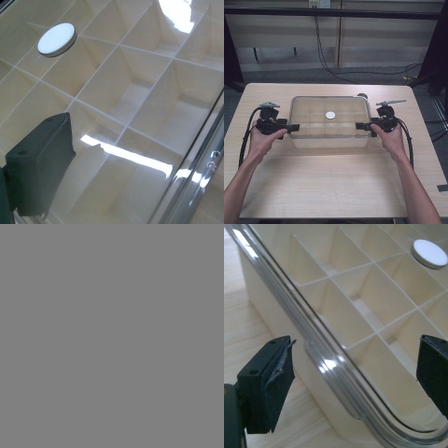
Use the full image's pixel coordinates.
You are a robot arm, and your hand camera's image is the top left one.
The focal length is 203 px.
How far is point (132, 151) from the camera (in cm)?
15.1
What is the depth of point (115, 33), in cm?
23.9
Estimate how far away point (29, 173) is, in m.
0.06
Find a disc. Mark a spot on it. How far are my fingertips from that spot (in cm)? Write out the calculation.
Where the fingertips would meet: at (147, 127), depth ≈ 11.2 cm
Disc: at (57, 39), depth ≈ 16.0 cm
Ahead = object depth - fingertip depth = 16.0 - 11.2 = 4.8 cm
Right of the fingertips ≈ -6.7 cm
Down from the fingertips ≈ -6.6 cm
Total distance = √(ahead² + right² + down²) = √(4.8² + (-6.7)² + (-6.6)²) = 10.6 cm
